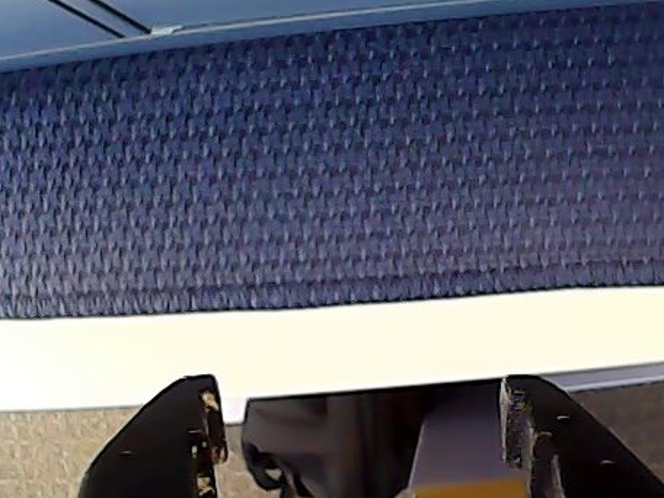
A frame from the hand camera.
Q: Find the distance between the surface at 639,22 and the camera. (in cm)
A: It's roughly 30.4 centimeters from the lens.
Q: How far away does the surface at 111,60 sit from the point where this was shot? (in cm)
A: Somewhere near 32.4 centimeters.
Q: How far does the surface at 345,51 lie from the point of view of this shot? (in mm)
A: 316 millimeters, roughly.
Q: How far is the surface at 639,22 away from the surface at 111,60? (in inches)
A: About 7.0 inches apart.
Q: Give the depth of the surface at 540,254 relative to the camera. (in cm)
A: Estimated at 31.7 centimeters.
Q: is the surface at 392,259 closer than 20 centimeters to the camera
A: no
